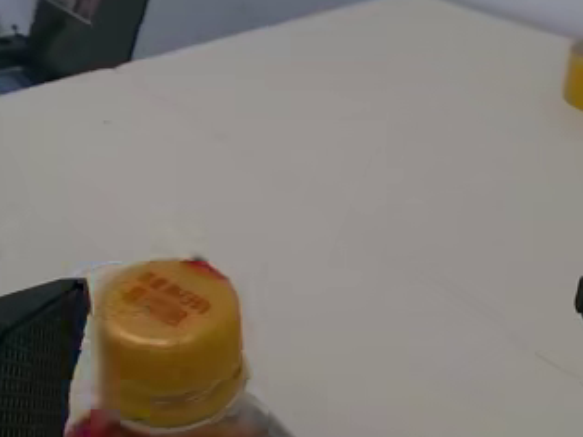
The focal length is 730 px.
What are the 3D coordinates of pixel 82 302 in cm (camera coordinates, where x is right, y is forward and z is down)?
(-2.9, 9.9, 1.2)

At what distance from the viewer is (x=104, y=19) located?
0.896m

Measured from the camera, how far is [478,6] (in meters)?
0.781

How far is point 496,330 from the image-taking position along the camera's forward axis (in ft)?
1.170

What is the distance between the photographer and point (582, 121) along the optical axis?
1.809 feet

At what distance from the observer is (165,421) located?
128 millimetres

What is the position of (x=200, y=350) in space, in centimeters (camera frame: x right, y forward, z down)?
(-1.6, 12.4, 2.3)

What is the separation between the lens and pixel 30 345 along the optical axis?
80 millimetres

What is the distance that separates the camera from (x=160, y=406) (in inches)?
4.96

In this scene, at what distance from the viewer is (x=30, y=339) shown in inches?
3.16

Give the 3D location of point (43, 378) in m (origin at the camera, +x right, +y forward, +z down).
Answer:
(-0.029, 0.084, 0.019)

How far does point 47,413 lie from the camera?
84 millimetres
